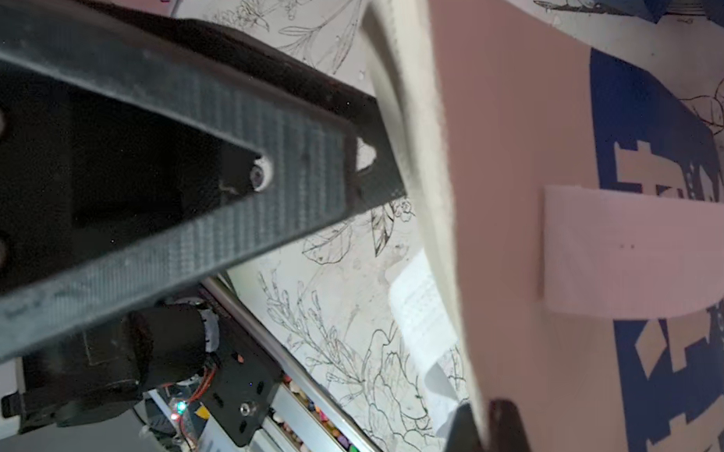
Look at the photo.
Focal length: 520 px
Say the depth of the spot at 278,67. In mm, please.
131 mm.

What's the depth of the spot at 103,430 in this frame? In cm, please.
64.7 cm.

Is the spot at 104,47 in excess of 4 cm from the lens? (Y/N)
Y.

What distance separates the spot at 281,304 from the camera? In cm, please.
50.0 cm.

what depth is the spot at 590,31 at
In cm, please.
32.6 cm.

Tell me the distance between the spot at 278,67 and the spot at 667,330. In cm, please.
12.4 cm.

